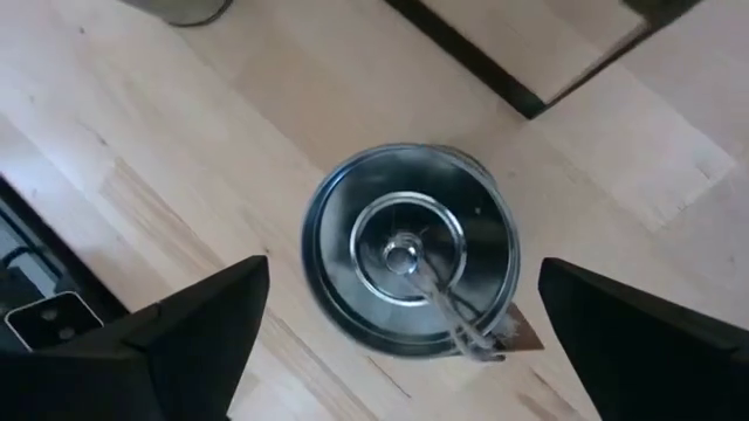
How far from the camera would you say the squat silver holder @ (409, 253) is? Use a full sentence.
The distance between the lens and the squat silver holder @ (409, 253) is 12.9 cm.
